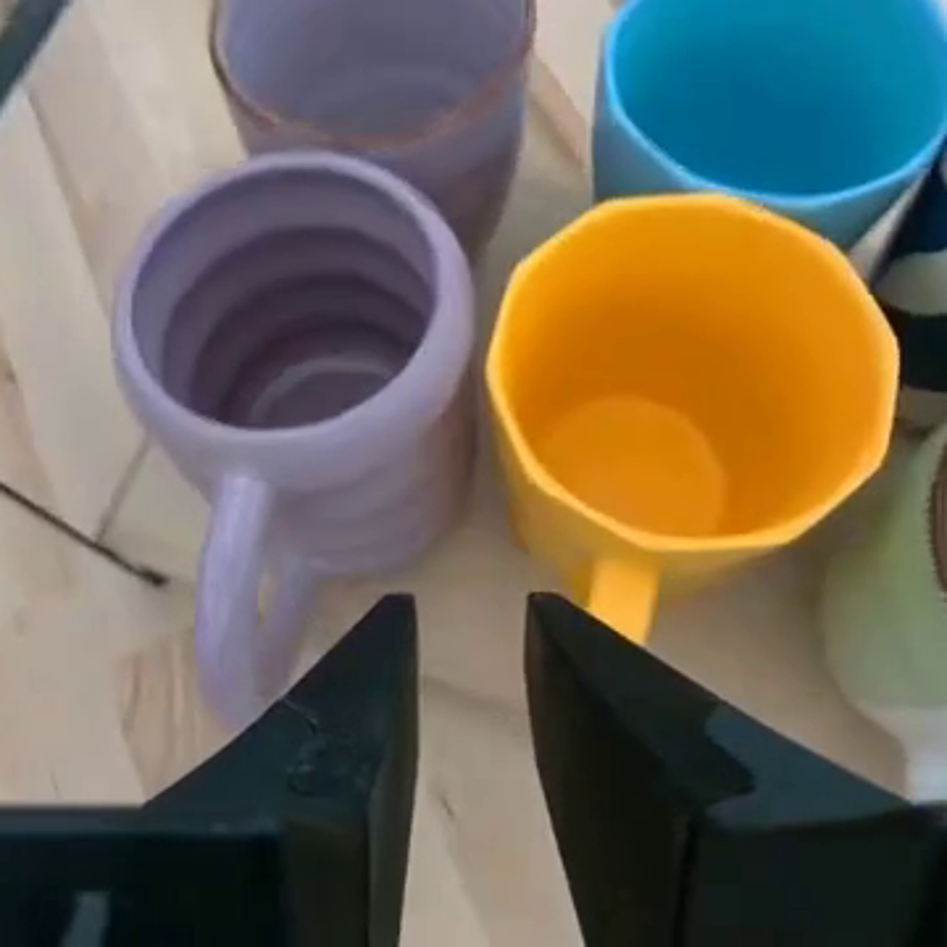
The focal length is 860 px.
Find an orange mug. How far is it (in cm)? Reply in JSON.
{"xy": [693, 395], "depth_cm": 26.7}
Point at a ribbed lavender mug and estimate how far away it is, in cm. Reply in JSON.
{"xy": [301, 356], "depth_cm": 26.3}
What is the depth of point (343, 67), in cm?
26.9
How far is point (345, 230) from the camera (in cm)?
22.8
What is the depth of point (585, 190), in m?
0.324
